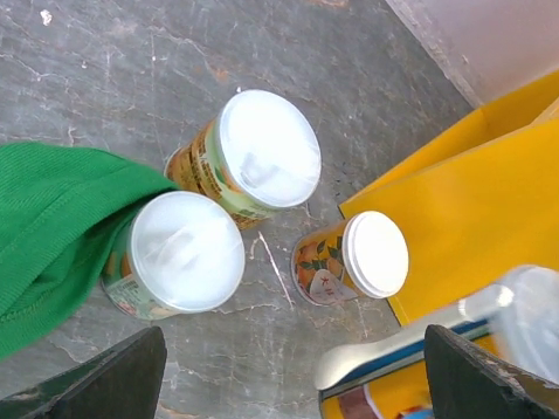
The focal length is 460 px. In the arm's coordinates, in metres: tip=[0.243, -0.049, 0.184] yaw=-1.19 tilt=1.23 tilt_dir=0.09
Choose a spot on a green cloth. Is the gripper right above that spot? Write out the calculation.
Green cloth: at (15, 244)
Spot straight below the gripper: (117, 363)
Error right in the picture ≈ -0.068 m
Error up in the picture ≈ 0.053 m
Picture right, in the arm's axes = (cos(yaw), sin(yaw)) = (cos(-1.19), sin(-1.19)) = (0.372, -0.928)
Picture up, in the arm's axes = (-sin(yaw), cos(yaw)) = (0.928, 0.372)
Move = error right · picture right + error up · picture up = -0.068 · (0.372, -0.928) + 0.053 · (0.928, 0.372) = (0.024, 0.083) m
New position = tip + move = (0.243, -0.049) + (0.024, 0.083) = (0.267, 0.034) m
Length of the move = √(0.024² + 0.083²) = 0.086 m
Lined up (within 0.02 m)? 0.086 ≥ 0.02, so no
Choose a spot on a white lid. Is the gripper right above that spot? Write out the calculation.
White lid: at (267, 138)
Spot straight below the gripper: (117, 363)
Error right in the picture ≈ 0.050 m
Error up in the picture ≈ 0.133 m
Picture right, in the arm's axes = (cos(yaw), sin(yaw)) = (cos(-1.19), sin(-1.19)) = (0.372, -0.928)
Picture up, in the arm's axes = (-sin(yaw), cos(yaw)) = (0.928, 0.372)
Move = error right · picture right + error up · picture up = 0.050 · (0.372, -0.928) + 0.133 · (0.928, 0.372) = (0.142, 0.003) m
New position = tip + move = (0.243, -0.049) + (0.142, 0.003) = (0.385, -0.046) m
Length of the move = √(0.142² + 0.003²) = 0.142 m
Lined up (within 0.02 m)? 0.142 ≥ 0.02, so no
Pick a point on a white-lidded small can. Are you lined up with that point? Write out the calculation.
White-lidded small can: at (254, 160)
Spot straight below the gripper: (117, 363)
Error right in the picture ≈ 0.043 m
Error up in the picture ≈ 0.118 m
Picture right, in the arm's axes = (cos(yaw), sin(yaw)) = (cos(-1.19), sin(-1.19)) = (0.372, -0.928)
Picture up, in the arm's axes = (-sin(yaw), cos(yaw)) = (0.928, 0.372)
Move = error right · picture right + error up · picture up = 0.043 · (0.372, -0.928) + 0.118 · (0.928, 0.372) = (0.126, 0.004) m
New position = tip + move = (0.243, -0.049) + (0.126, 0.004) = (0.369, -0.045) m
Length of the move = √(0.126² + 0.004²) = 0.126 m
Lined up (within 0.02 m)? 0.126 ≥ 0.02, so no
